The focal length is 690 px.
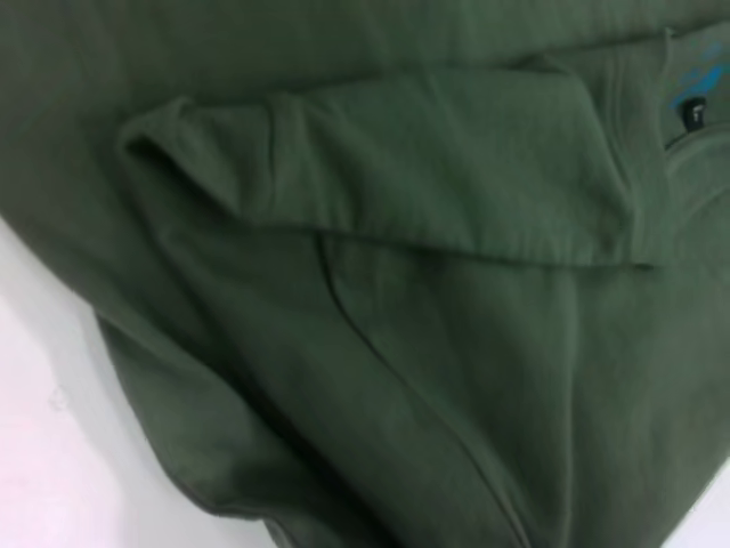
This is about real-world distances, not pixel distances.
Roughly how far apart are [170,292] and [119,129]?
4.2 centimetres

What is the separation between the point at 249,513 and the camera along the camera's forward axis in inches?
7.15

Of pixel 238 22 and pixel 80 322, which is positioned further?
pixel 238 22

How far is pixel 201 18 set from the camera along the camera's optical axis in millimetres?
189

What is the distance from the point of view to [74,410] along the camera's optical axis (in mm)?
162

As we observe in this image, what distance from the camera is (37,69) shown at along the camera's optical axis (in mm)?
165

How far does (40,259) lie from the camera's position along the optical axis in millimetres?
161

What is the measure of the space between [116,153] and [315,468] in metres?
0.099

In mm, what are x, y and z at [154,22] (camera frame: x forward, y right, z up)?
(182, -53, 67)

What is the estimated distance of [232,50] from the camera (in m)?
0.195

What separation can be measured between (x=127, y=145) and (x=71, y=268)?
0.034 meters

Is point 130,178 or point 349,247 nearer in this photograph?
point 130,178

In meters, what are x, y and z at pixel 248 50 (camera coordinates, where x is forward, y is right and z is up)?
(0.198, -0.031, 0.065)

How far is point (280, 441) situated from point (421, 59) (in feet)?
0.435

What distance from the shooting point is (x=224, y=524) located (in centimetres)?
18.1

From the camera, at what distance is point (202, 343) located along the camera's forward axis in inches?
7.10

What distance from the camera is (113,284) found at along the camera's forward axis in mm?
170

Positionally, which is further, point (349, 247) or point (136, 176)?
point (349, 247)

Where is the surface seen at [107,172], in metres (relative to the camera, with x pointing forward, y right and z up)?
(0.173, -0.062, 0.026)

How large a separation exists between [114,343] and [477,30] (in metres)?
0.165

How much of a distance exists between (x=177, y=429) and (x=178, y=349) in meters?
0.020
